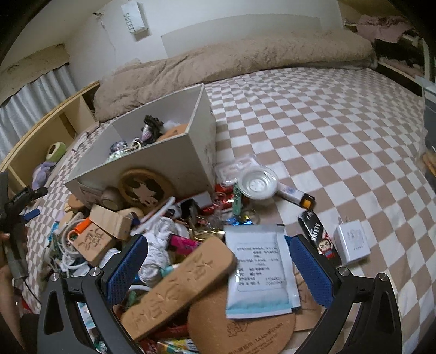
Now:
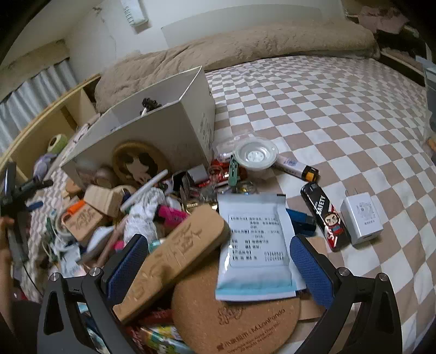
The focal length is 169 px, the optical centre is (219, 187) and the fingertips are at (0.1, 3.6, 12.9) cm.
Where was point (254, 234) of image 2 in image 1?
[257, 263]
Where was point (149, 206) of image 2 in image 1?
[160, 234]
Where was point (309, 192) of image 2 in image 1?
[305, 219]
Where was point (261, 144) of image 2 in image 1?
[262, 172]
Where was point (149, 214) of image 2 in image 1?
[161, 242]
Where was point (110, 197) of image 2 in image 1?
[119, 222]
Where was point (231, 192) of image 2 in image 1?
[235, 220]
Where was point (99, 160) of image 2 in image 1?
[105, 182]
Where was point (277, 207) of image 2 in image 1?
[277, 236]
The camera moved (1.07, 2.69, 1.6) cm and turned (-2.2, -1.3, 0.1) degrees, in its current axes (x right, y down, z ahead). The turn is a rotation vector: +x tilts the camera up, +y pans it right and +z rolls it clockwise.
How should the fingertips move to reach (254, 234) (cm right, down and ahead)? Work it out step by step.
In image 1: (257, 263)
Lens distortion: too large to triangulate
Depth ≈ 12.6 cm
Right of the camera ≈ 2.7 cm
Down from the camera ≈ 3.7 cm
Offset = (right, down, depth) − fingertips = (2.7, 3.7, 12.6) − (0.1, 3.6, 12.9) = (2.6, 0.1, -0.3) cm
Between the fingers? maybe
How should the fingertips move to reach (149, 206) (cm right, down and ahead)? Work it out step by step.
In image 1: (160, 234)
Lens distortion: too large to triangulate
Depth ≈ 16.2 cm
Right of the camera ≈ -7.3 cm
Down from the camera ≈ 2.0 cm
Offset = (right, down, depth) − fingertips = (-7.3, 2.0, 16.2) − (0.1, 3.6, 12.9) = (-7.4, -1.6, 3.3) cm
Between the fingers? no
